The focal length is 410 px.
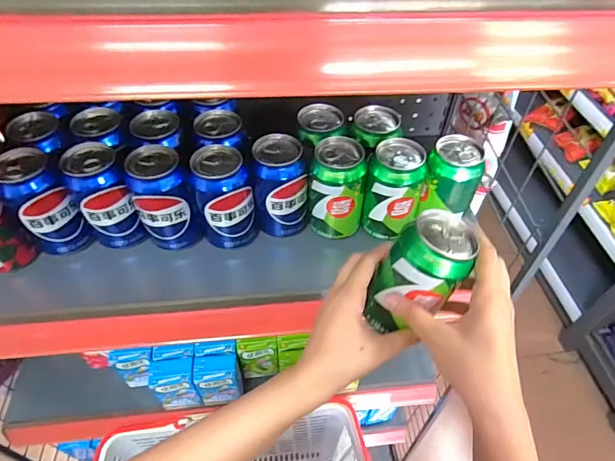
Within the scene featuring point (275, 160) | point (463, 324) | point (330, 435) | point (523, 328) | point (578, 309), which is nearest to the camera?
point (463, 324)

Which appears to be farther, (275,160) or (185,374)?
(185,374)

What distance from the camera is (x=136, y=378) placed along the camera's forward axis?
71.0 cm

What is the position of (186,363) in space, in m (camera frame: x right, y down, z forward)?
(-0.190, 0.212, 0.641)

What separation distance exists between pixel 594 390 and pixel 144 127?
1.682 metres

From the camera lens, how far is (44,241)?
486 mm

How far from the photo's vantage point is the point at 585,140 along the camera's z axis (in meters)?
1.516

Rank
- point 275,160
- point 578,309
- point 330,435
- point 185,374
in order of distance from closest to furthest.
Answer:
1. point 275,160
2. point 185,374
3. point 330,435
4. point 578,309

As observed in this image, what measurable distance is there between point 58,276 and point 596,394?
1.700 metres

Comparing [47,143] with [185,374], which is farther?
[185,374]

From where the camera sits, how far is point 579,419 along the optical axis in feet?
4.762

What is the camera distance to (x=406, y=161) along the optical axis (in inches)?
17.76

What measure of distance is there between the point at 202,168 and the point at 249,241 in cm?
11.4

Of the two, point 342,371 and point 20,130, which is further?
point 20,130

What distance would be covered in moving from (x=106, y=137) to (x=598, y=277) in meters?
1.548

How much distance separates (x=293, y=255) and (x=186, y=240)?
0.141 metres

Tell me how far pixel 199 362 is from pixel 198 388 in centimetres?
4.1

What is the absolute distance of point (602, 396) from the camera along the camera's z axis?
4.544ft

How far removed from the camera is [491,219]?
3.725 feet

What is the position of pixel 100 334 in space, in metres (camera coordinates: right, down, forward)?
(-0.268, 0.138, 0.537)

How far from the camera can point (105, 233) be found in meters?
0.485

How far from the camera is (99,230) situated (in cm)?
47.8

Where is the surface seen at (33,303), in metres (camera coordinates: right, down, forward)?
(-0.337, 0.093, 0.517)
